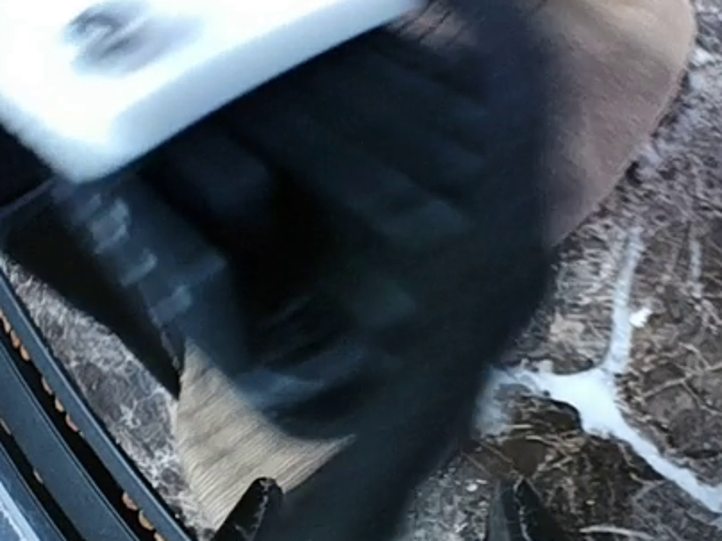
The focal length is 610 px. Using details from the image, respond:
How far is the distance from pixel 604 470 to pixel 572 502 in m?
0.012

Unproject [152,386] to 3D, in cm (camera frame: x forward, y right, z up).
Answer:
(17.9, -6.4, -3.6)

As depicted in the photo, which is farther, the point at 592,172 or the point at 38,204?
the point at 592,172

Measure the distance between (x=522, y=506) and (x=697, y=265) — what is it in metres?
0.083

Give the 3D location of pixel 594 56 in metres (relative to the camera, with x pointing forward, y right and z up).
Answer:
(0.138, 0.058, 0.053)

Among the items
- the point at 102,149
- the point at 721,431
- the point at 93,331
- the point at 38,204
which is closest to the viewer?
the point at 102,149

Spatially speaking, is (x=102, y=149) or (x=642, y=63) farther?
(x=642, y=63)

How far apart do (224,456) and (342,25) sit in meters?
0.119

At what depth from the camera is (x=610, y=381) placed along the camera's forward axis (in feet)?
0.463

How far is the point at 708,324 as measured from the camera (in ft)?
0.441

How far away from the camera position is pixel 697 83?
0.138 meters

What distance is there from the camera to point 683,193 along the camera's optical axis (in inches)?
5.44

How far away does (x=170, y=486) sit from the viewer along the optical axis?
0.175 meters

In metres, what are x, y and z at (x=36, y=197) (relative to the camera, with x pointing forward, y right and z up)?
(0.091, -0.053, 0.011)

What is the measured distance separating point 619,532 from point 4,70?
0.158m

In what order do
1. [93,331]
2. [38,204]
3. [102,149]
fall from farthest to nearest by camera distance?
[93,331] > [38,204] > [102,149]

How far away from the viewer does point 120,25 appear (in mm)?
43

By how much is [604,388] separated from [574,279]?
28mm

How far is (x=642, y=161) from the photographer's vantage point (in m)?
0.142

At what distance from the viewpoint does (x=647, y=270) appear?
140 mm

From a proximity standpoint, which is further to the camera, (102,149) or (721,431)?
(721,431)

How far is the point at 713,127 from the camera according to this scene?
0.447ft
